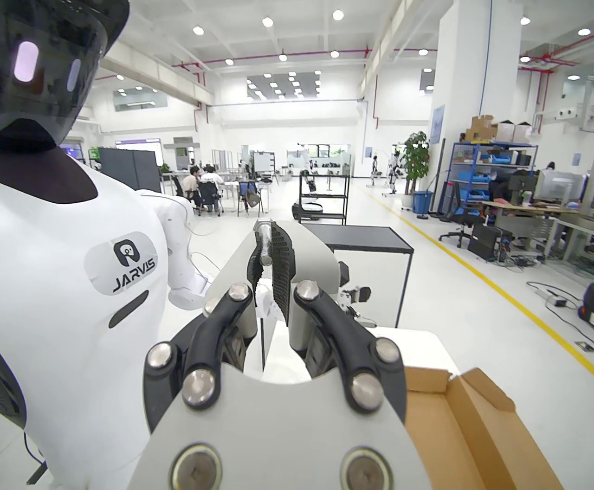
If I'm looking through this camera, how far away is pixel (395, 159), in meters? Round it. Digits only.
6.4

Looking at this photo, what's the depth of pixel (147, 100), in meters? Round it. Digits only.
6.1

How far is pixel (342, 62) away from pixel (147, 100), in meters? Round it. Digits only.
5.6

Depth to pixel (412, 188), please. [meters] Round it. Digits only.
5.2

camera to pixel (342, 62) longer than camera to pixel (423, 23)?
yes

